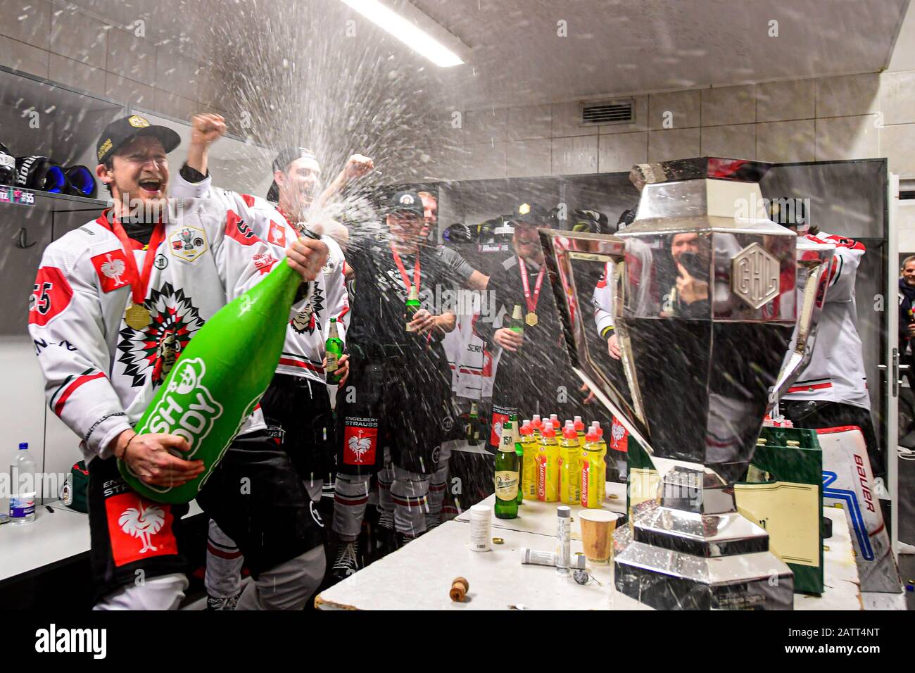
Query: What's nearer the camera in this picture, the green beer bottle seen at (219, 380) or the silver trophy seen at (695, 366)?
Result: Looks like the silver trophy.
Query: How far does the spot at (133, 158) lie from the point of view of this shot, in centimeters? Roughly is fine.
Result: About 168cm.
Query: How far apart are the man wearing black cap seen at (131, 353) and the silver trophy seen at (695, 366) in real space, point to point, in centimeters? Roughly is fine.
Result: Roughly 137cm in a straight line.
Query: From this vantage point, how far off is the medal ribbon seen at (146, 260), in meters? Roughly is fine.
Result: It's 1.65m away.
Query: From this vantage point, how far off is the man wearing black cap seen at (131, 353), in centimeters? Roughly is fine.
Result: It's 164cm away.
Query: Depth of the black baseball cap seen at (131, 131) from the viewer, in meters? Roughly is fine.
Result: The black baseball cap seen at (131, 131) sits about 1.73m away.
